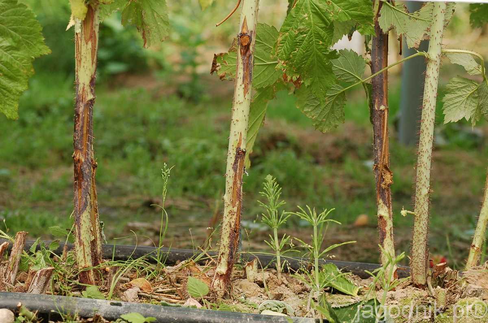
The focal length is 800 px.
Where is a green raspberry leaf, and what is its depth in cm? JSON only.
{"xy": [259, 114], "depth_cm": 112.4}
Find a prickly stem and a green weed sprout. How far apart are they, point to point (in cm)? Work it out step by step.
Prickly stem: pixel (86, 146), depth ≈ 99.5 cm
Green weed sprout: pixel (275, 219), depth ≈ 104.7 cm
Gap across the image ≈ 25.4 cm
Depth gap = 104.7 - 99.5 = 5.2 cm
Total distance = sqrt(gap across the image^2 + depth gap^2) = sqrt(25.4^2 + 5.2^2) = 25.9 cm
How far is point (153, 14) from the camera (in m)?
1.121
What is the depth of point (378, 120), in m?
1.076
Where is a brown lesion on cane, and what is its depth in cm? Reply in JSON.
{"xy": [236, 202], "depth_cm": 100.7}
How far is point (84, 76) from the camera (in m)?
0.988
